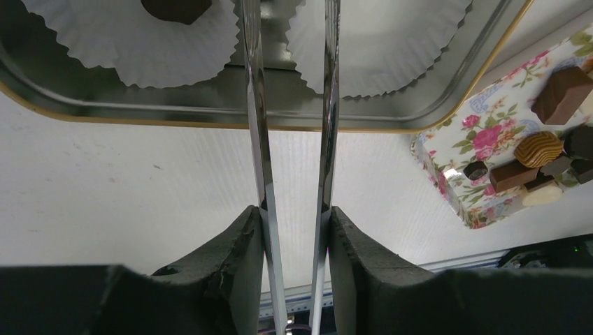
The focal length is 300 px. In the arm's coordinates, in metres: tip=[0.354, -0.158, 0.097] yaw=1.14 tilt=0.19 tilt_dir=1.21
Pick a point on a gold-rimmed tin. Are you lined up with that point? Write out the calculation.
Gold-rimmed tin: pixel (210, 115)
Where the gripper would land: (276, 115)
Gap right in the picture ≈ -0.032 m
Gap up in the picture ≈ 0.044 m
Picture right, in the arm's axes = (cos(yaw), sin(yaw)) = (cos(1.14), sin(1.14)) = (0.418, 0.909)
Picture up, in the arm's axes = (-sin(yaw), cos(yaw)) = (-0.909, 0.418)
Move = gap right · picture right + gap up · picture up = -0.032 · (0.418, 0.909) + 0.044 · (-0.909, 0.418) = (-0.053, -0.011) m
New position = tip + move = (0.354, -0.158) + (-0.053, -0.011) = (0.301, -0.169) m
Length of the move = √((-0.053)² + (-0.011)²) = 0.054 m
Lined up (within 0.02 m)? 0.054 ≥ 0.02, so no
